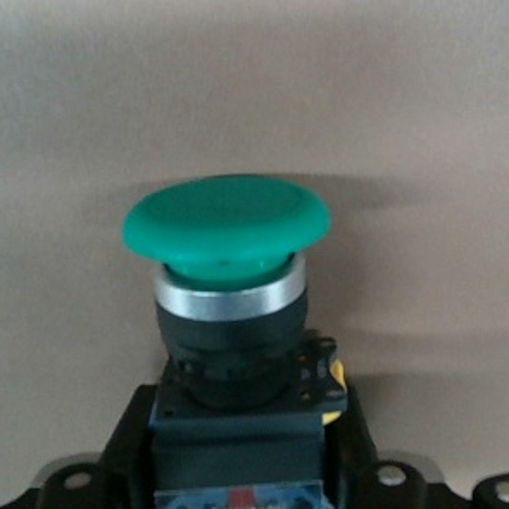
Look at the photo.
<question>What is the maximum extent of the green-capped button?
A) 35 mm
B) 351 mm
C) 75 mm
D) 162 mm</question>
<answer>A</answer>
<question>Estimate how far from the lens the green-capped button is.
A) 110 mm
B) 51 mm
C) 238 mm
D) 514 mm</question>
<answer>A</answer>
